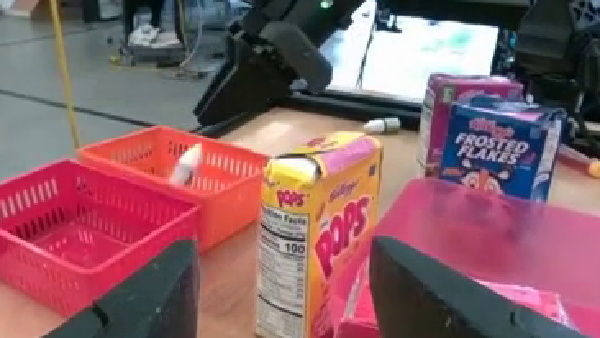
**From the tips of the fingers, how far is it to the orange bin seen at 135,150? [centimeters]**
41.8cm

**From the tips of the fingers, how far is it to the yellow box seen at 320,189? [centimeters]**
17.3cm

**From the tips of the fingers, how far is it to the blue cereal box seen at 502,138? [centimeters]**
33.9cm

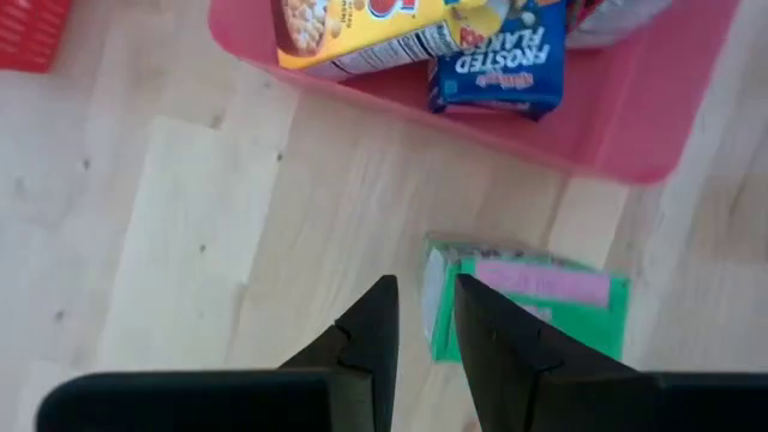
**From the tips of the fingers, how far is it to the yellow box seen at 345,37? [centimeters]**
15.0cm

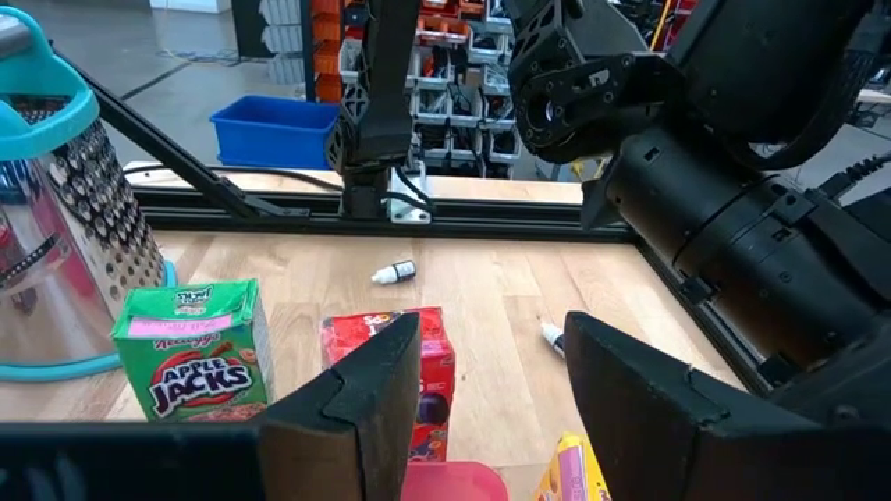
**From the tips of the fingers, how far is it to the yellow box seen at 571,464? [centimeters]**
12.3cm

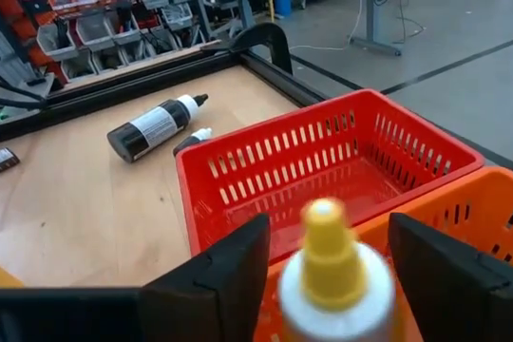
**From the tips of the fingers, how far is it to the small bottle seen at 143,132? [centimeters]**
26.1cm

